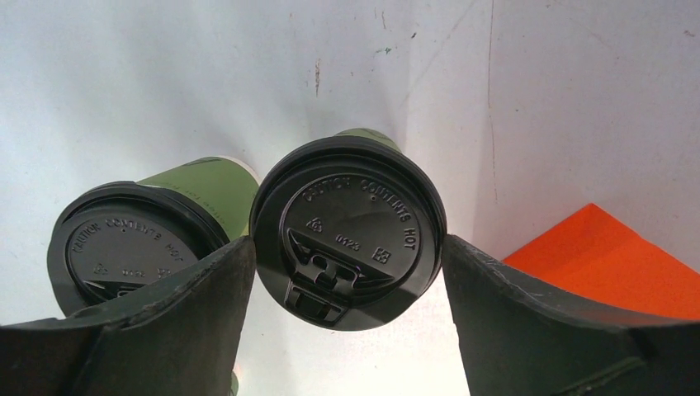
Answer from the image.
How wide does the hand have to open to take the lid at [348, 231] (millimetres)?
Around 82 millimetres, I'd say.
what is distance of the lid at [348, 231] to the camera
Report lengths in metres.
Somewhere near 0.149 metres.
